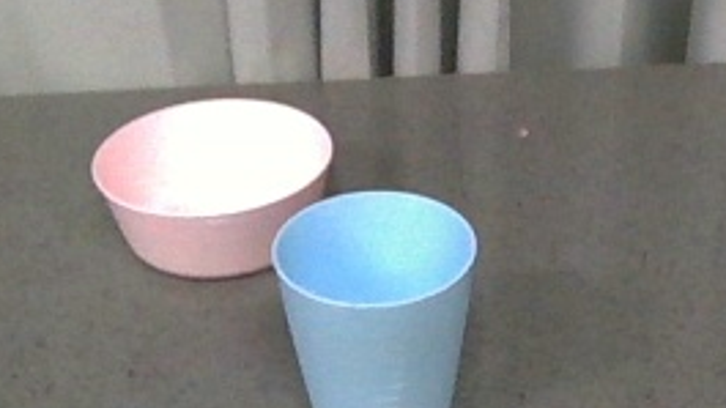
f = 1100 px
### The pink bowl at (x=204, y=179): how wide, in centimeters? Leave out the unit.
11.1

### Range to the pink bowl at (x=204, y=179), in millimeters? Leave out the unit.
595

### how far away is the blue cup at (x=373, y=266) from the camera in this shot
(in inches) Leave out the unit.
17.7

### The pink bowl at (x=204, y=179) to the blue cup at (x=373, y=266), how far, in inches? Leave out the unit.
7.1

